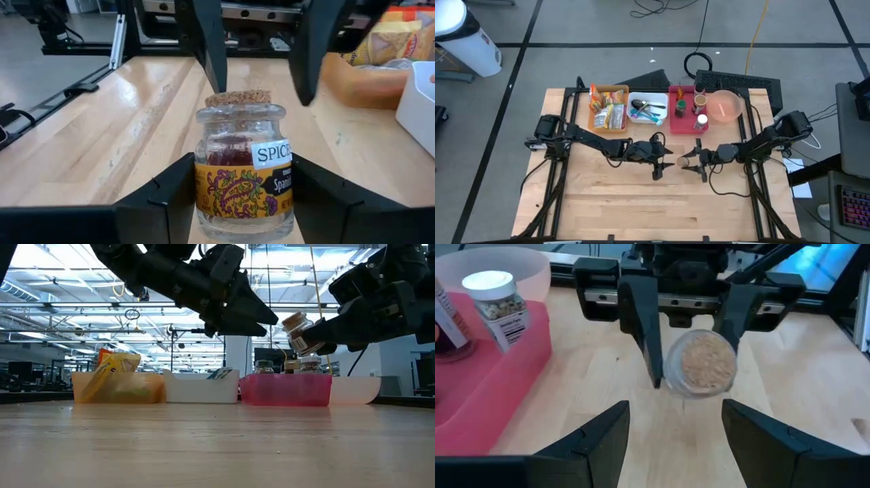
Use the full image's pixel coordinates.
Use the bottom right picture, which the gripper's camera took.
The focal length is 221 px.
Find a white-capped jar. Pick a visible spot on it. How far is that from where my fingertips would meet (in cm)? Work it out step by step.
Where the fingertips would meet: at (674, 406), depth ≈ 11.0 cm
White-capped jar: at (497, 306), depth ≈ 22.2 cm
Forward = object depth − fingertip depth = 22.2 − 11.0 = 11.2 cm
Right of the fingertips ≈ -17.0 cm
Down from the fingertips ≈ -8.2 cm
Distance = √(forward² + right² + down²) = √(11.2² + (-17.0)² + (-8.2)²) = 21.9 cm
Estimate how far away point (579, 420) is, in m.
0.236
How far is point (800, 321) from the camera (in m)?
0.410
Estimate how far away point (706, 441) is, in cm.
22.8
